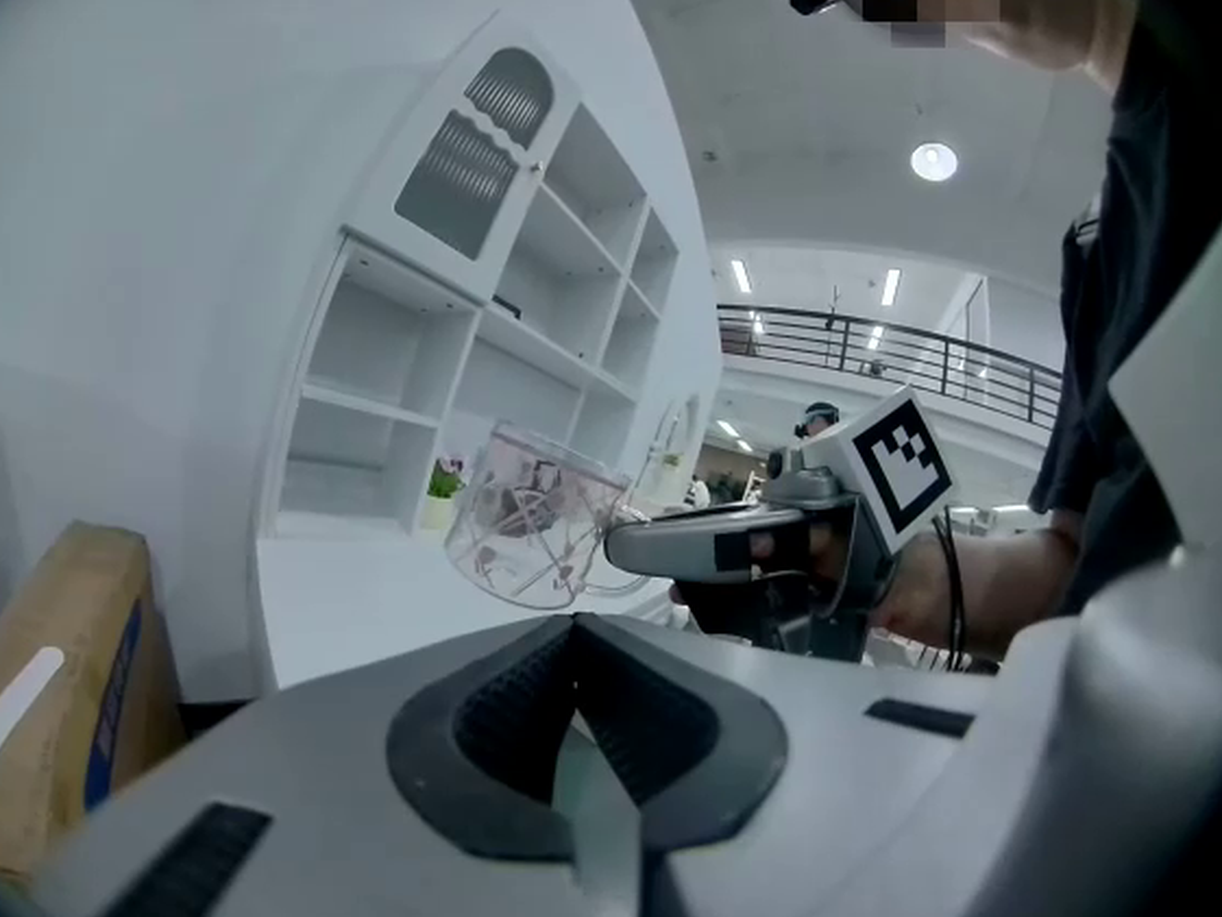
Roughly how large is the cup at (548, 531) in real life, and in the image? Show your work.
True size ≈ 7.6 cm
Edge pixels: (463, 492), (596, 553)
Size in the image = √((596 - 463)² + (553 - 492)²) = 146 px
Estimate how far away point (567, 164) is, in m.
0.839
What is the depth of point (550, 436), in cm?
123.2
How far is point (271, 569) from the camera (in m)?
0.354
